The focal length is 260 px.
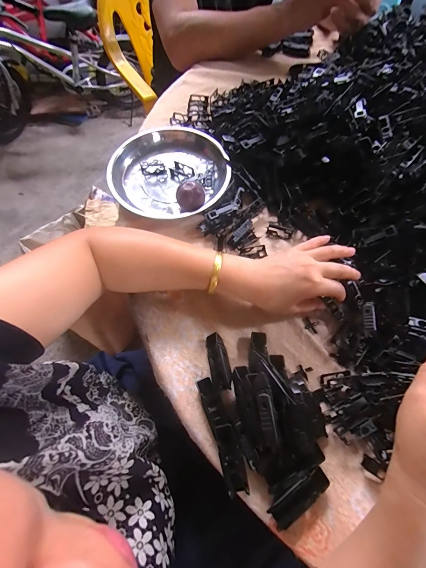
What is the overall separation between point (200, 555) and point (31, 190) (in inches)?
63.09

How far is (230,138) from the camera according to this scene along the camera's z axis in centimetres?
42.1

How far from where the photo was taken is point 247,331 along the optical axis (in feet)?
1.106

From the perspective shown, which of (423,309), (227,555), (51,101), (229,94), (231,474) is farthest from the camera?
(51,101)

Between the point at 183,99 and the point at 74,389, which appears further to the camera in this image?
the point at 183,99

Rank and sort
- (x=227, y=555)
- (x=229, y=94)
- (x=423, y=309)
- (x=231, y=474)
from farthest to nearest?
(x=229, y=94) > (x=227, y=555) > (x=423, y=309) > (x=231, y=474)

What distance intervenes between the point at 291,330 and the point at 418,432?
156mm

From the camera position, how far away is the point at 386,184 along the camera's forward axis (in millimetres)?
340

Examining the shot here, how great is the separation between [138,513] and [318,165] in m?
0.489

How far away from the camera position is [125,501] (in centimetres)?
25.2

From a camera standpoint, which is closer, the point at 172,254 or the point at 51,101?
the point at 172,254

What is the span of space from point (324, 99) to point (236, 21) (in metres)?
0.327

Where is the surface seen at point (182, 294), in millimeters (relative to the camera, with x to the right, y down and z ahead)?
(-40, 13, 350)

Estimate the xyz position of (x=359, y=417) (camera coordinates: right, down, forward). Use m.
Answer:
(0.160, 0.145, 0.283)

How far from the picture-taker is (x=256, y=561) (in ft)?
1.089

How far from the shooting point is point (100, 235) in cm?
31.9

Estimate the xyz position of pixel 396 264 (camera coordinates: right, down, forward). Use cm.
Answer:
(22.9, -2.4, 32.5)

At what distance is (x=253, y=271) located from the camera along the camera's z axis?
30.1cm

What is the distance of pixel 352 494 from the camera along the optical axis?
0.895 ft

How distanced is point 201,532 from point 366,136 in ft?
1.923

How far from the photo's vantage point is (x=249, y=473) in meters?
0.274

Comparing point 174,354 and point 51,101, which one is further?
point 51,101

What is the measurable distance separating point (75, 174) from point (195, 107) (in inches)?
48.21
